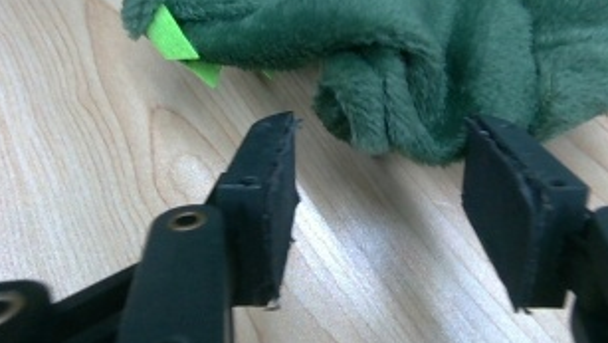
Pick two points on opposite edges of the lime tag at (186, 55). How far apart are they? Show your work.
Real size: about 2.3 cm
Edge pixels: (153, 20), (215, 87)
Size in pixels = sqrt((215 - 153)^2 + (87 - 20)^2) = 91 px
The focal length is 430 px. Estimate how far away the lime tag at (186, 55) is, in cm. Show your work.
Distance from the camera = focal length * real size / size in pixels = 430 * 2.3 / 91 = 10.9 cm
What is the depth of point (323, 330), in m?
0.118
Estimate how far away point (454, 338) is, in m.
0.119
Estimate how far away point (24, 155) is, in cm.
13.3
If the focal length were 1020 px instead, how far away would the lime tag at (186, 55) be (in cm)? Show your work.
Distance from the camera = focal length * real size / size in pixels = 1020 * 2.3 / 91 = 25.8 cm
